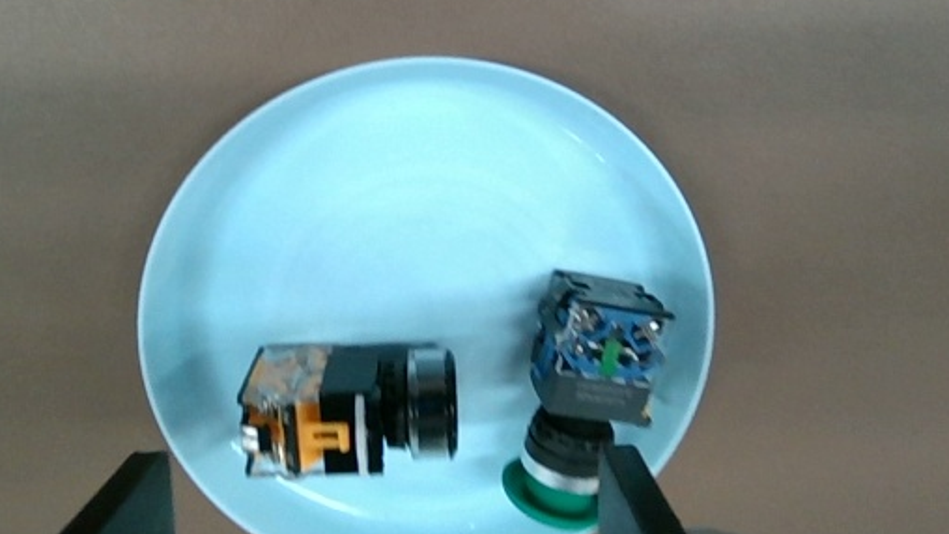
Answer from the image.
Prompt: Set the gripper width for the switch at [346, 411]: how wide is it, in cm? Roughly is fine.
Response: 4 cm

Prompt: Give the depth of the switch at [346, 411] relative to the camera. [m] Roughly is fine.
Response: 0.22 m

